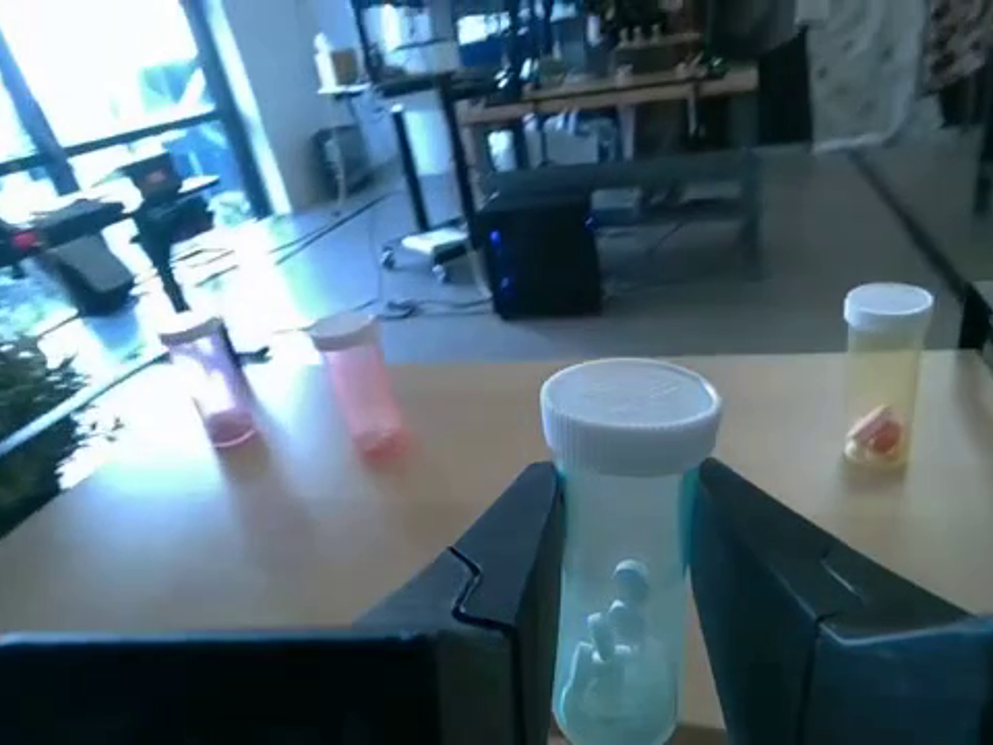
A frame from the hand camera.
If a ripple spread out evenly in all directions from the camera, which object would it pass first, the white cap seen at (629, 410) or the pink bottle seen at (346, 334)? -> the white cap
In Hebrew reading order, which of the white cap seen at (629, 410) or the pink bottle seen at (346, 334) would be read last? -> the pink bottle
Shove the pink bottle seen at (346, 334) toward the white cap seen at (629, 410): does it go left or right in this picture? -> right
